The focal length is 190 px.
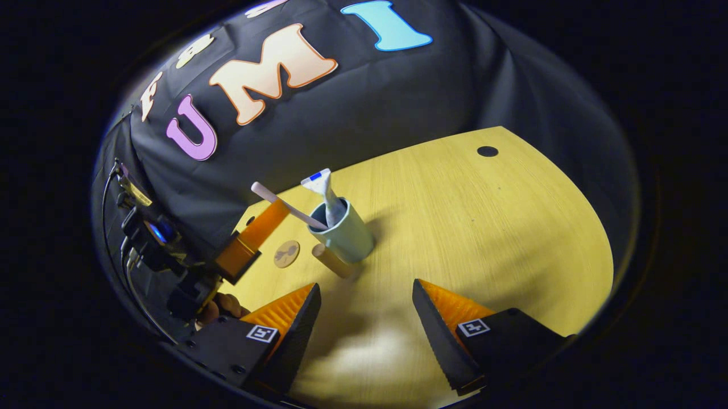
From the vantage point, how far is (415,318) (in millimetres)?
192

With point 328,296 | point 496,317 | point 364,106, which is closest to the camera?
point 496,317

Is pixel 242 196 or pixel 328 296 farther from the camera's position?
pixel 242 196

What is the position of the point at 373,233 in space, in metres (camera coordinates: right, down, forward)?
(0.018, 0.052, 0.338)

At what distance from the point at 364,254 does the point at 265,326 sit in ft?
0.741

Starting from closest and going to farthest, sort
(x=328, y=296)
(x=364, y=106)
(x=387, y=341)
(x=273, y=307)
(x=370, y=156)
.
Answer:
(x=273, y=307)
(x=387, y=341)
(x=328, y=296)
(x=364, y=106)
(x=370, y=156)

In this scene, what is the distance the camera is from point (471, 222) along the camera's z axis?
0.852 ft

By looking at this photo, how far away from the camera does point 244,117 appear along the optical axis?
41.8 centimetres

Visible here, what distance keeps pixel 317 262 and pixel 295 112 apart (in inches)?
18.22

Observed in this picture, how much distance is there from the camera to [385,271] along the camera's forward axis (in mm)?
268

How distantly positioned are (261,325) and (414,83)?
57.2cm

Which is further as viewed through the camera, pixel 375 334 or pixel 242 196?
pixel 242 196

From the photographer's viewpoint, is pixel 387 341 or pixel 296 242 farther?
pixel 296 242

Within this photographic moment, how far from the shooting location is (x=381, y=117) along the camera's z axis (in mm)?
450

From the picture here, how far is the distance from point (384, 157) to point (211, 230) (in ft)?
3.221

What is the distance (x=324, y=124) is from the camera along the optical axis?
18.57 inches

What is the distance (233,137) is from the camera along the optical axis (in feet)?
1.518

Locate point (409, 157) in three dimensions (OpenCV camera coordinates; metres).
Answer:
(0.128, -0.168, 0.487)

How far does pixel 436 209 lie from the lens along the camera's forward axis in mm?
314

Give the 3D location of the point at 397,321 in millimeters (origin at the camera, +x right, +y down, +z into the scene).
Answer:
(44, 171, 199)

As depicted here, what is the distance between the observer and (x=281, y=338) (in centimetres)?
6.5

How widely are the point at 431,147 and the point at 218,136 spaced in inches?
28.29

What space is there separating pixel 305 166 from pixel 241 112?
1.057ft
